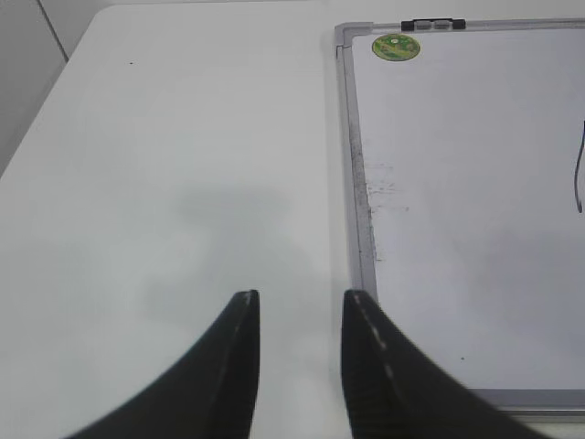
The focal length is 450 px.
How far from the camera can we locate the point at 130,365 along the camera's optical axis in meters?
0.317

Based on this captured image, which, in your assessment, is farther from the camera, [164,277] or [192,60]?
[192,60]

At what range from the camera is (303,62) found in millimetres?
544

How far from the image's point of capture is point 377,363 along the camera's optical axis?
82 millimetres

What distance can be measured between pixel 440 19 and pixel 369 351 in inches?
22.89

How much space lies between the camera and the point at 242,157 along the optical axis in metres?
0.446

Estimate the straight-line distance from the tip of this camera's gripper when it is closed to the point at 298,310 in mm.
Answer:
224

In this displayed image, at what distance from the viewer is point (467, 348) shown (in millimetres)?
315

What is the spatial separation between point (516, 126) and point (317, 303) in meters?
0.279

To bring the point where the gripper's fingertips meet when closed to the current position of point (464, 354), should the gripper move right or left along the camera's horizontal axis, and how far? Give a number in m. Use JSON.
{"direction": "right", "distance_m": 0.116}

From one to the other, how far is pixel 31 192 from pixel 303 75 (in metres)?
0.311

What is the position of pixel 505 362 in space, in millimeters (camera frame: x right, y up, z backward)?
(145, -107, -308)

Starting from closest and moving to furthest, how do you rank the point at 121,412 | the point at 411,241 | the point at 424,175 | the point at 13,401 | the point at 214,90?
the point at 121,412 → the point at 13,401 → the point at 411,241 → the point at 424,175 → the point at 214,90

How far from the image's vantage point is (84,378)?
0.313 meters

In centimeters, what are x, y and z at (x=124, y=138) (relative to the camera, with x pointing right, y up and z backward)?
(-17.4, 6.8, -46.8)

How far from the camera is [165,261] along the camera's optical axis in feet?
1.218

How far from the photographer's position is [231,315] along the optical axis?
10.0 cm

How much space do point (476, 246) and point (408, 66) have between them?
25.1 cm

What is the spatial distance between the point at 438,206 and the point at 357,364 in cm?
32.0

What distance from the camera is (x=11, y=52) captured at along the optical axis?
605 millimetres

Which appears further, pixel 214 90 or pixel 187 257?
pixel 214 90

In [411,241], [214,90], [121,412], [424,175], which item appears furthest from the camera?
[214,90]

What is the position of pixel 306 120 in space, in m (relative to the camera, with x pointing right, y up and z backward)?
(0.015, 0.089, -0.478)

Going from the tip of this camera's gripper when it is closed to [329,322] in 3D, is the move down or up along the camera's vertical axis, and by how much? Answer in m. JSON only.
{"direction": "down", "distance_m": 0.052}

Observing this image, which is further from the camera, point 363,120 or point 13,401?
point 363,120

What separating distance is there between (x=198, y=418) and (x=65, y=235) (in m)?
0.374

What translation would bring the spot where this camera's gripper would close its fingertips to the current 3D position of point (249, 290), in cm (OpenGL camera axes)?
(-3.6, -3.2, -23.2)
